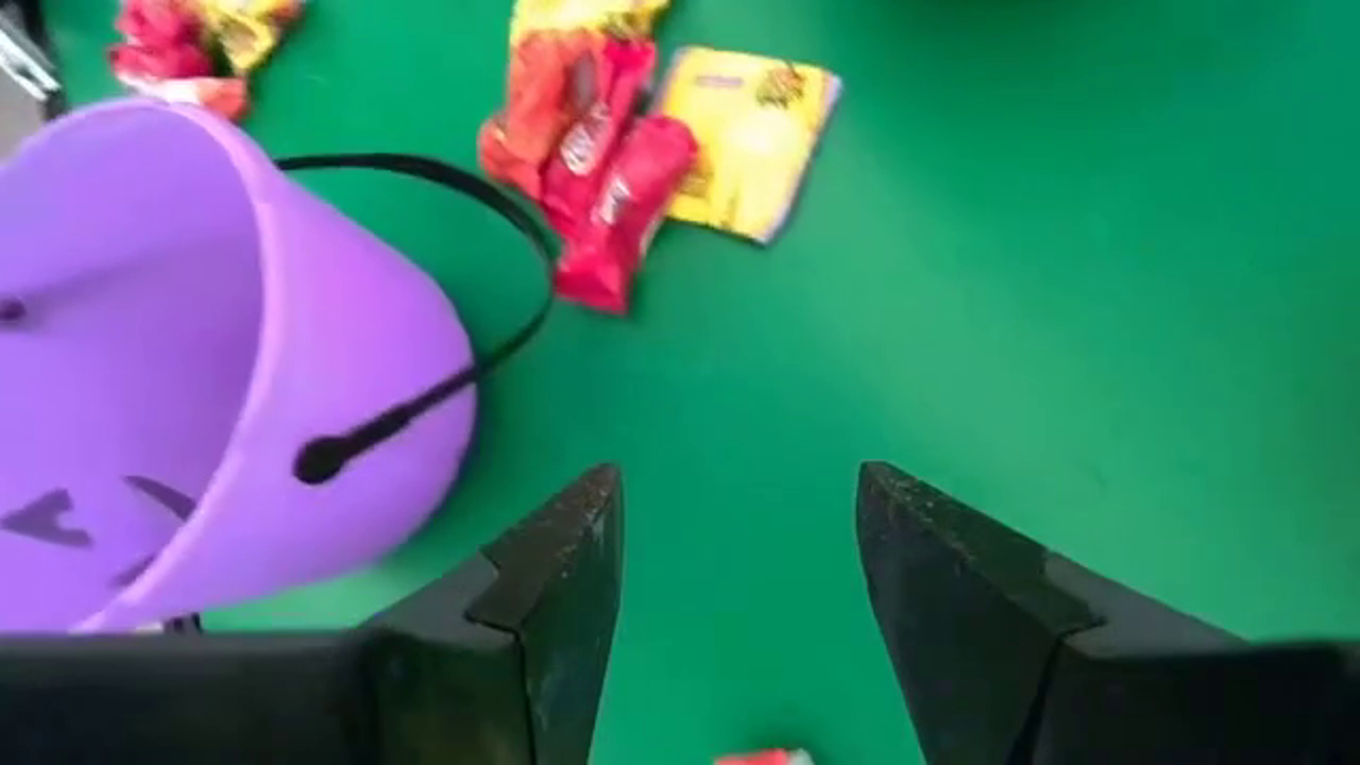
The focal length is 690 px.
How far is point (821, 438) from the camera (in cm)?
26.7
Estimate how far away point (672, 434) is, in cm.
28.6
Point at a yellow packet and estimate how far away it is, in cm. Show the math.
Pixel: (753, 103)
Opposite edges: (712, 227), (760, 57)
Size in pixels = √((760 - 712)² + (227 - 57)²) = 177 px
Real size ≈ 7.9 cm
Depth = focal length · real size / size in pixels = 690 · 7.9 / 177 = 30.8 cm
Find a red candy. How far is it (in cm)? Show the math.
Pixel: (653, 160)
Opposite edges: (583, 302), (668, 117)
Size in pixels = √((668 - 583)² + (302 - 117)²) = 204 px
Real size ≈ 8.6 cm
Depth = focal length · real size / size in pixels = 690 · 8.6 / 204 = 29.1 cm
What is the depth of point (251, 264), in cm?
30.4
